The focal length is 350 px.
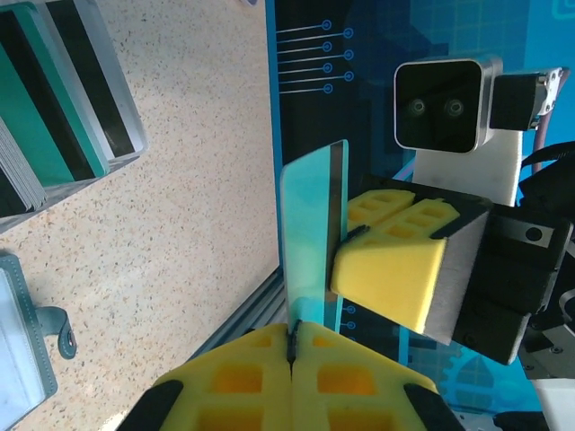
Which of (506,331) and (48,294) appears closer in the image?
(506,331)

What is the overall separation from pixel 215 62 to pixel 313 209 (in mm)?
403

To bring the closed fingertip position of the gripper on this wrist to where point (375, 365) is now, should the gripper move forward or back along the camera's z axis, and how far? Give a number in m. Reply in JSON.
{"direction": "back", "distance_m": 0.025}

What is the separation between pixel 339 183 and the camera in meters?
0.108

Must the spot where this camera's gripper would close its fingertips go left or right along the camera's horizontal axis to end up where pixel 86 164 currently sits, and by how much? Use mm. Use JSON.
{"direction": "left", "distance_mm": 115}

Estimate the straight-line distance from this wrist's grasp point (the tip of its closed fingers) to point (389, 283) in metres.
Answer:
0.043

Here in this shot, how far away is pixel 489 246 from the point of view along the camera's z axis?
162 millimetres

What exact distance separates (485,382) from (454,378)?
53mm

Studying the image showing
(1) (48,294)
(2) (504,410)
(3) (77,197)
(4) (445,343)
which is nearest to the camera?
(4) (445,343)

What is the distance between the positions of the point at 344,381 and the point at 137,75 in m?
0.328

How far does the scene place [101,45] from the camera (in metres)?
0.194

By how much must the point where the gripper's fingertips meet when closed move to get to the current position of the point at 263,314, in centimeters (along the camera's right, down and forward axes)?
(-4.3, 14.1, 52.3)

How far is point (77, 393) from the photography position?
0.866ft

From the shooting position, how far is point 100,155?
19.8 centimetres

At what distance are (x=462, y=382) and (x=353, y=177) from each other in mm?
438

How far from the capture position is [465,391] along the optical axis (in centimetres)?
65.2

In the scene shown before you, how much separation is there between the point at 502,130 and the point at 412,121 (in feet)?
0.131

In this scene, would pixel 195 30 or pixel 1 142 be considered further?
pixel 195 30

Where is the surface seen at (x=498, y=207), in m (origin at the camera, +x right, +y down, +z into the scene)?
(0.099, -0.003, 0.163)

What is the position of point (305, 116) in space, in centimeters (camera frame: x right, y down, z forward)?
(3.6, -19.2, 67.9)

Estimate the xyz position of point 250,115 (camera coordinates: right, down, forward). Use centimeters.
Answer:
(-5.8, -15.5, 54.4)

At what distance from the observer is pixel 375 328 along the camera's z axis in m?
0.689

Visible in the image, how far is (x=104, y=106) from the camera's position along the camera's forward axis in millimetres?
203

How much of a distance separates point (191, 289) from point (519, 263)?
13.29 inches

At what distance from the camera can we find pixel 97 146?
197 millimetres

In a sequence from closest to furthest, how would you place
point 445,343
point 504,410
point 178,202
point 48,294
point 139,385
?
1. point 445,343
2. point 48,294
3. point 139,385
4. point 178,202
5. point 504,410

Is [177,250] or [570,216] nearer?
[570,216]
